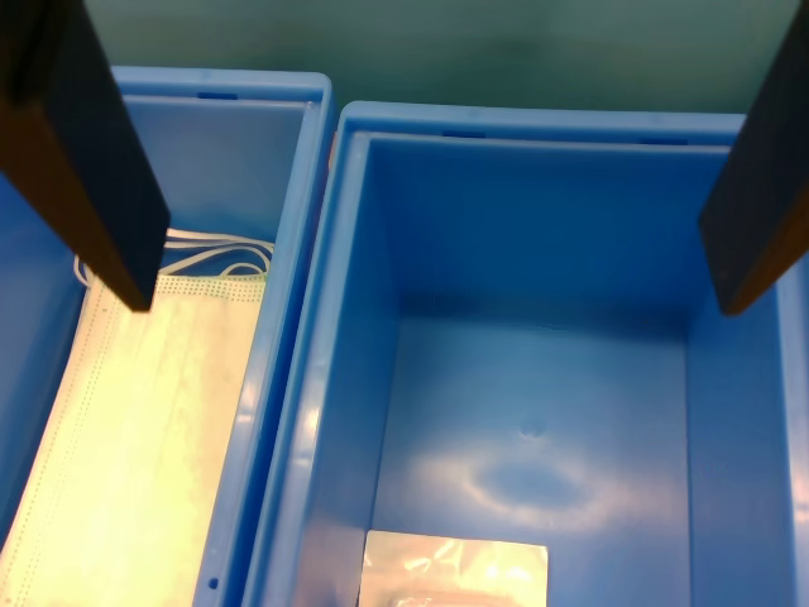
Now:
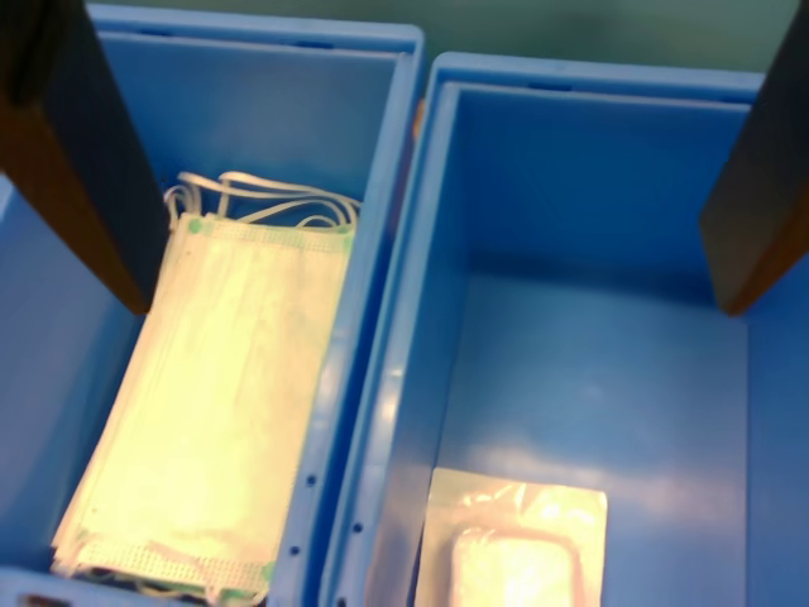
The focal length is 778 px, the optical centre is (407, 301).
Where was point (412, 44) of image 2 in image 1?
[320, 93]
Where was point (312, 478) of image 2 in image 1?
[219, 574]
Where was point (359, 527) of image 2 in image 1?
out of view
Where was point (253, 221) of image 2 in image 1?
[173, 272]
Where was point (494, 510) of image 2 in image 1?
[433, 572]
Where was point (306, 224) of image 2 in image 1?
[230, 272]
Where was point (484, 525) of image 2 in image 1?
[423, 590]
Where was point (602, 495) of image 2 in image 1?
[543, 548]
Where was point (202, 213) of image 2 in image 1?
hidden
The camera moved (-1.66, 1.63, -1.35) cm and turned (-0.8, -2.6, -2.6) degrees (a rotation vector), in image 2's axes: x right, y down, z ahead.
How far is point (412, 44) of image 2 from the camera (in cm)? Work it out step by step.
Same point in image 1: (320, 93)
Lens distortion: small
Without the rotation = (320, 93) rotated by (0.8, 2.6, 2.6) degrees = (365, 79)
Parallax in x = 365 - 412 = -47 px
Pixels from centre = 365 - 407 = -42 px
Depth = (focal length * move right - pixels from centre * move ahead) / parallax = (778 * (-1.66) - (-42) * (-1.35)) / (-47) = (-1291.48 - 56.7) / (-47) = -1348.18 / (-47) = 28.7 cm
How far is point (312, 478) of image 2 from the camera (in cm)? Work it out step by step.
Same point in image 1: (219, 574)
Lens distortion: small
Without the rotation = (219, 574) rotated by (0.8, 2.6, 2.6) degrees = (245, 551)
Parallax in y = 551 - 478 = 73 px
Pixels from centre = 551 - 301 = 250 px
Depth = (focal length * move down - pixels from centre * move ahead) / parallax = (778 * 1.63 - 250 * (-1.35)) / 73 = (1268.14 - (-337.5)) / 73 = 1605.64 / 73 = 22.0 cm
